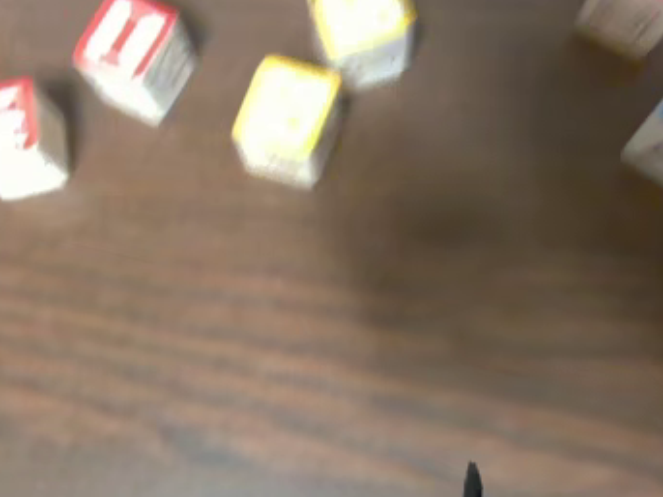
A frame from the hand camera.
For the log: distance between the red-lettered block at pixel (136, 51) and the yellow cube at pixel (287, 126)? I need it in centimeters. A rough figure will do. 7 cm
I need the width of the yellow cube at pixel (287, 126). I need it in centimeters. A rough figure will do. 3 cm
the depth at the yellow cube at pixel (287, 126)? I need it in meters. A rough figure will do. 0.22 m
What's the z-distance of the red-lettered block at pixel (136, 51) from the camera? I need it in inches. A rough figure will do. 9 in
